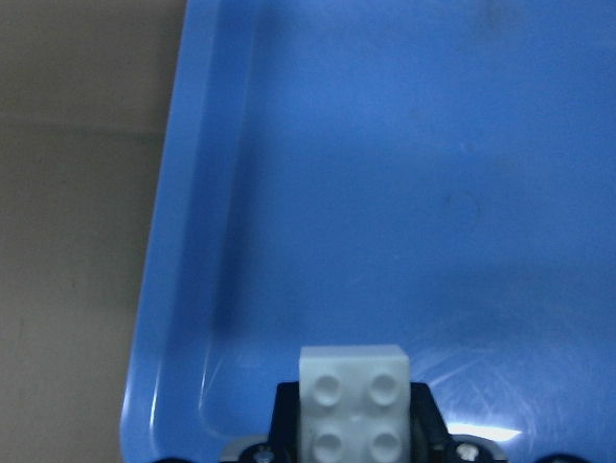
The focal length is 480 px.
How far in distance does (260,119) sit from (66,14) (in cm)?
10.3

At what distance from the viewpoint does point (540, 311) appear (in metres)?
0.218

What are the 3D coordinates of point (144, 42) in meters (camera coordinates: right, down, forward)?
(-0.076, -0.088, 0.227)

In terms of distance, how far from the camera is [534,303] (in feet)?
0.715

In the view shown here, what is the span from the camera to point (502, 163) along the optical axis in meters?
0.222

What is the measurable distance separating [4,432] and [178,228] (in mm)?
125

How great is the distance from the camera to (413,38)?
225 mm

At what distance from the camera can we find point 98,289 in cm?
22.1

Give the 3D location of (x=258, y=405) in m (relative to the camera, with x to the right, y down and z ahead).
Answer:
(-0.022, 0.077, 0.216)

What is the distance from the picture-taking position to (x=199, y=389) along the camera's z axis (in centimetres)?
21.6

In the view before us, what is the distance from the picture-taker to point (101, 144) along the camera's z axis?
0.734 ft

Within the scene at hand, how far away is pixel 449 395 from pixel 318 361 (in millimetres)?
104

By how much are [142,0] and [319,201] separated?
0.125 metres

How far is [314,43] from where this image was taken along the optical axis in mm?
225

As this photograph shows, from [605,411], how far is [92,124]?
26.8 centimetres

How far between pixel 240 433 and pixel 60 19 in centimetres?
20.6

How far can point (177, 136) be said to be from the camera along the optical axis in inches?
7.56

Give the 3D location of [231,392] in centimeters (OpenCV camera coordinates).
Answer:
(-3.4, 7.1, 21.6)
